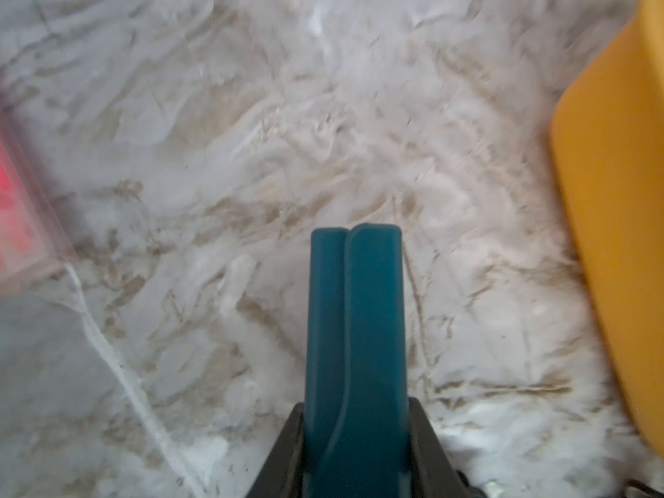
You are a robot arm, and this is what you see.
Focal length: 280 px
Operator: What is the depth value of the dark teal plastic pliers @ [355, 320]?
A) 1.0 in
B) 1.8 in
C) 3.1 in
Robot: C)
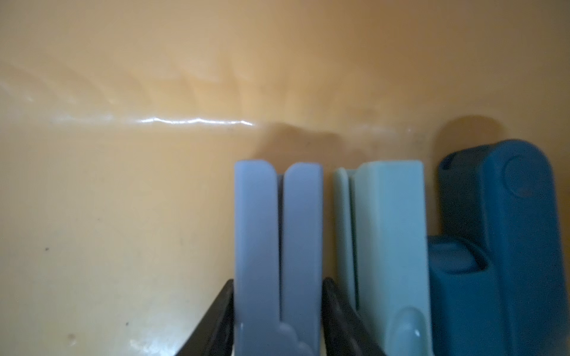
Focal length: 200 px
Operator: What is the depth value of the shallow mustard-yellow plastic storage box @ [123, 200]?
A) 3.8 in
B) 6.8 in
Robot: A)
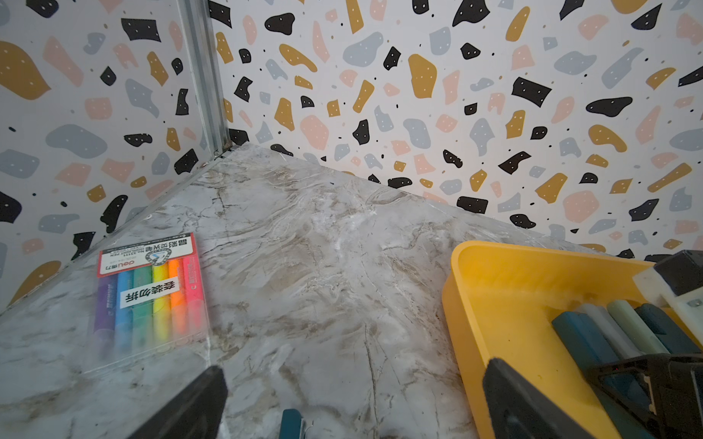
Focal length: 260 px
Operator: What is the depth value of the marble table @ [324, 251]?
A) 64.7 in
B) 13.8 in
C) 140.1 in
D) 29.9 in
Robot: B)
